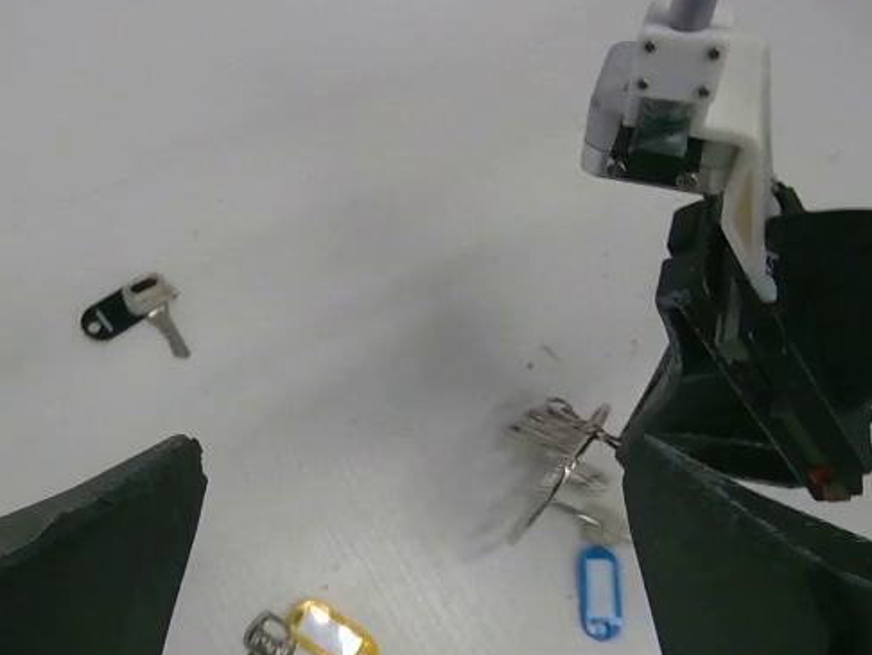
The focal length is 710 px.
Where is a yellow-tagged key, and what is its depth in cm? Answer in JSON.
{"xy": [332, 636], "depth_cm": 34.3}
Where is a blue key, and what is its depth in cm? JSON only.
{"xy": [600, 571], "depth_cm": 38.0}
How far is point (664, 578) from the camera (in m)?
0.124
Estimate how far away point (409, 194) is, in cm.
44.8
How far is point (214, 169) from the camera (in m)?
0.428
